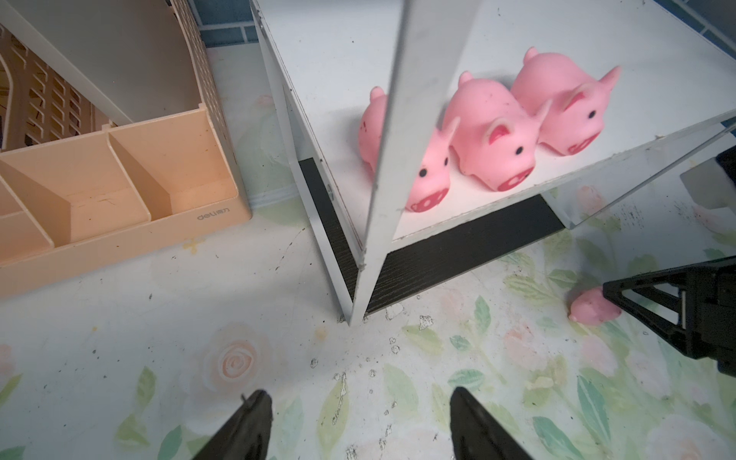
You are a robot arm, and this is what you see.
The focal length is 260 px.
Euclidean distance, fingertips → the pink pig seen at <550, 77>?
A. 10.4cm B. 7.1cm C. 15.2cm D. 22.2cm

C

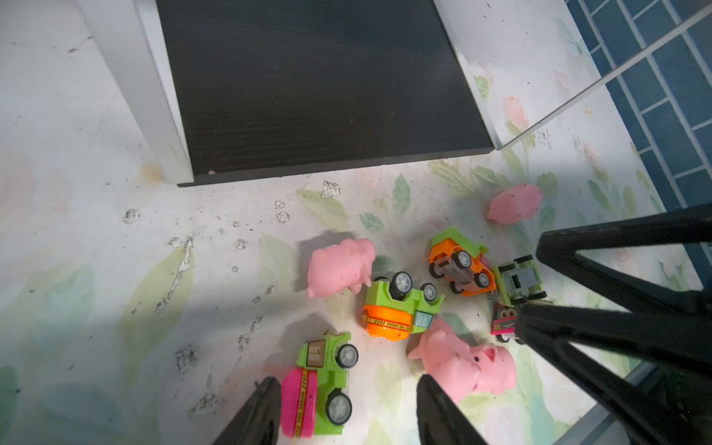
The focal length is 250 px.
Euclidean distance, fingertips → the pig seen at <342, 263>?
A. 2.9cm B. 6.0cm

B

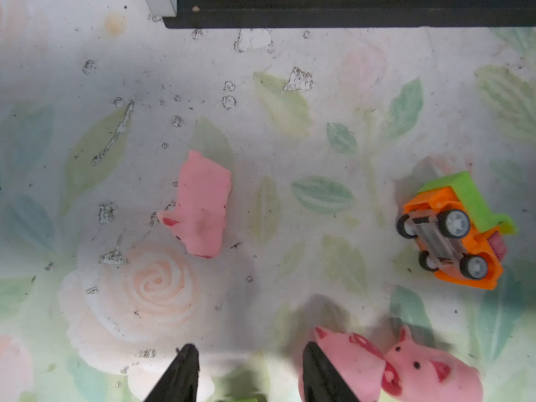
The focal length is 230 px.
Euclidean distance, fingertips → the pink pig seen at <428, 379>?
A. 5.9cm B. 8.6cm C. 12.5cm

B

